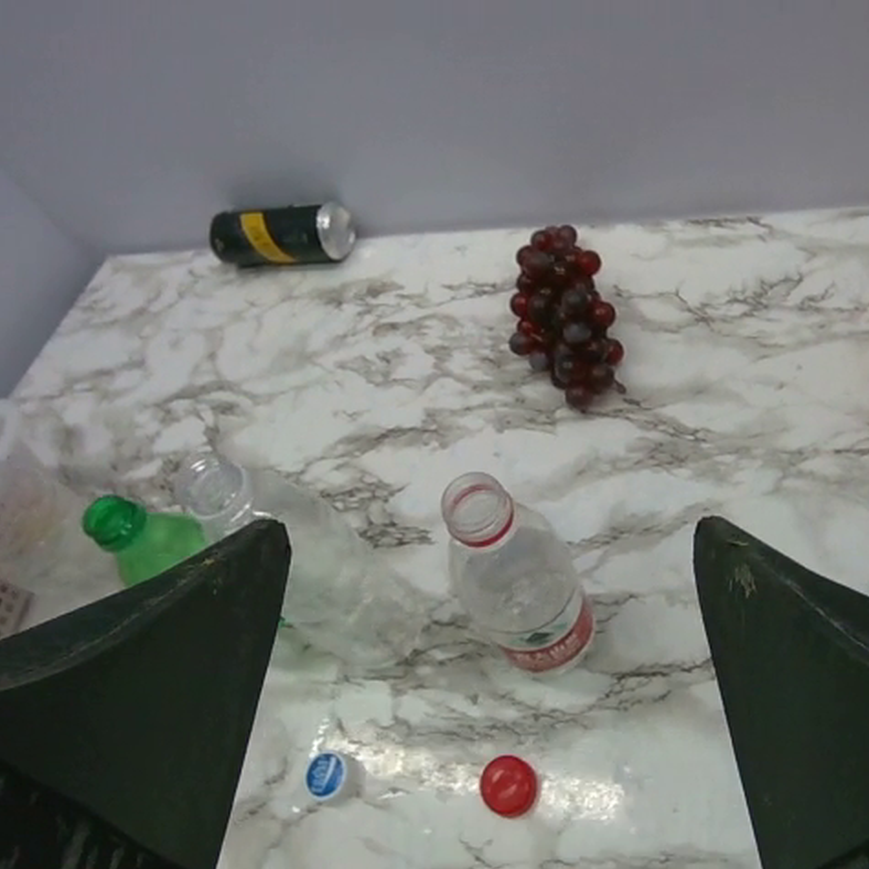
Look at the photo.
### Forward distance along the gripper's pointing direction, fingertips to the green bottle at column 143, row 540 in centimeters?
Approximately 14.2 centimetres

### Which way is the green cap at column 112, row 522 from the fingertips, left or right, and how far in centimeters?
Left: 22.0 centimetres

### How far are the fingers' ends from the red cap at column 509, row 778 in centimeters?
Approximately 30.7 centimetres

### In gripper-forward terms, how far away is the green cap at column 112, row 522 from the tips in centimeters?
Approximately 14.4 centimetres

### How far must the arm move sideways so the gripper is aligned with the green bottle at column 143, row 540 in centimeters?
Left: 20.7 centimetres

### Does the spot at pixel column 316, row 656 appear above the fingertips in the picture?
No

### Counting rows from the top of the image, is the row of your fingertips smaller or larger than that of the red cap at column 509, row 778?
Smaller

